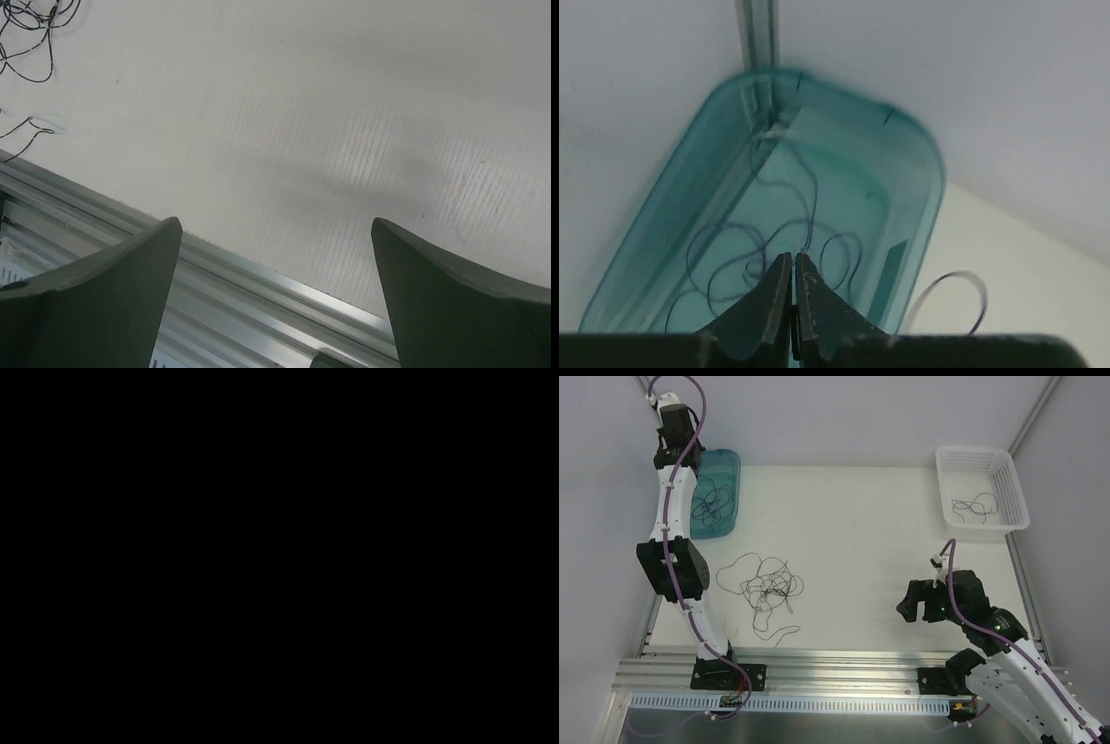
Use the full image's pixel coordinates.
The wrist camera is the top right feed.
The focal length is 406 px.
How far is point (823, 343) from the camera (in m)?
0.071
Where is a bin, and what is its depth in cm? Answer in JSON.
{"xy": [919, 158], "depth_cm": 42.0}
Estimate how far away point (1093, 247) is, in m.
0.435
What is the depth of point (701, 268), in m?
0.461
